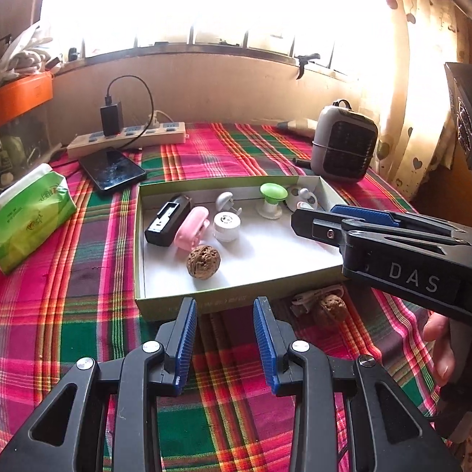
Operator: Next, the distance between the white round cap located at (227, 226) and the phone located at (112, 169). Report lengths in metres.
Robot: 0.22
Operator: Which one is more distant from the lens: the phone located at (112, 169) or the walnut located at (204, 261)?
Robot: phone
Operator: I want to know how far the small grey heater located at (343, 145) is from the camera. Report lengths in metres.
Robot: 0.31
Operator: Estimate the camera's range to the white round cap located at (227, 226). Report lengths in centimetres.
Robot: 22
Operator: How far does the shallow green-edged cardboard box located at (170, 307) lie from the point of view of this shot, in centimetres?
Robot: 15
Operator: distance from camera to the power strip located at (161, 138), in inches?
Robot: 15
